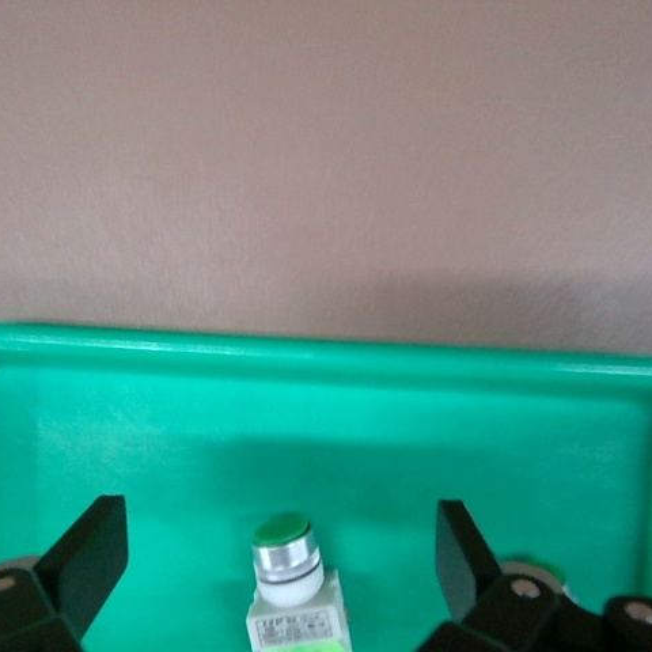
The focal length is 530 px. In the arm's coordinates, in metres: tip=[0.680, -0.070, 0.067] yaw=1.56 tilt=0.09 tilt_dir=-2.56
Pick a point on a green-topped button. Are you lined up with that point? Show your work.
Green-topped button: pixel (285, 529)
Going straight down, the gripper lands at: (299, 473)
Offset right in the image: about -0.005 m
Offset up in the image: about -0.020 m
Image right, in the arm's axes = (cos(yaw), sin(yaw)) = (cos(1.56), sin(1.56)) = (0.011, 1.000)
Image up, in the arm's axes = (-sin(yaw), cos(yaw)) = (-1.000, 0.011)
Move = offset right * image right + offset up * image up = -0.005 * (0.011, 1.000) + (-0.020) * (-1.000, 0.011) = (0.020, -0.005) m
New position = tip + move = (0.680, -0.070) + (0.020, -0.005) = (0.700, -0.075) m
Distance to move = sqrt(0.020^2 + (-0.005)^2) = 0.021 m
Lined up (within 0.02 m)? 0.021 >= 0.02, so no
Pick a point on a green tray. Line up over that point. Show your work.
Green tray: pixel (596, 465)
Going straight down, the gripper lands at: (299, 473)
Offset right in the image: about 0.126 m
Offset up in the image: about 0.002 m
Image right, in the arm's axes = (cos(yaw), sin(yaw)) = (cos(1.56), sin(1.56)) = (0.011, 1.000)
Image up, in the arm's axes = (-sin(yaw), cos(yaw)) = (-1.000, 0.011)
Move = offset right * image right + offset up * image up = 0.126 * (0.011, 1.000) + 0.002 * (-1.000, 0.011) = (-0.001, 0.126) m
New position = tip + move = (0.680, -0.070) + (-0.001, 0.126) = (0.679, 0.056) m
Distance to move = sqrt((-0.001)^2 + 0.126^2) = 0.126 m
Already lined up (within 0.02 m)? 0.126 >= 0.02, so no
